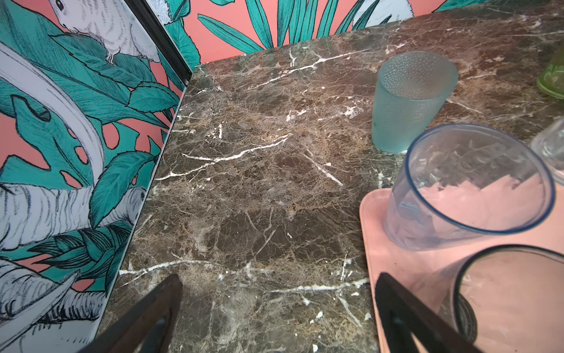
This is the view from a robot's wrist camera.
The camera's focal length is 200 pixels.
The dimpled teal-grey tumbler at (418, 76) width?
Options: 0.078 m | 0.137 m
0.078 m
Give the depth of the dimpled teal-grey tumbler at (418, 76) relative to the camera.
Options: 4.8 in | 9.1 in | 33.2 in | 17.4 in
9.1 in
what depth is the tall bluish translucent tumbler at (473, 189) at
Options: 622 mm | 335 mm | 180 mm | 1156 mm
180 mm
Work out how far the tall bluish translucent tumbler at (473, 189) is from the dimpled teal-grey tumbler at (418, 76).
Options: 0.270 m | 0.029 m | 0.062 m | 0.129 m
0.129 m
